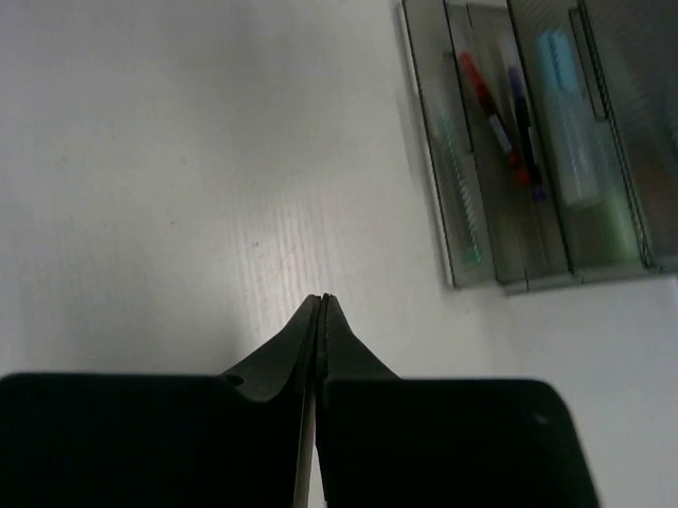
Looking through the camera, the light-blue tube at pixel (561, 85) is about 25.5 cm away.
Straight-line distance, pixel (398, 126) to the light-blue tube at pixel (561, 85): 11.1 cm.
Between pixel (171, 95) and pixel (398, 126), the object deeper in the scene is pixel (398, 126).
The direct distance between pixel (313, 283) and pixel (221, 293) works out to 5.9 cm.
From the lens, pixel (313, 283) is about 27.6 cm away.
distance from pixel (431, 132) to pixel (171, 95) is roughly 18.8 cm
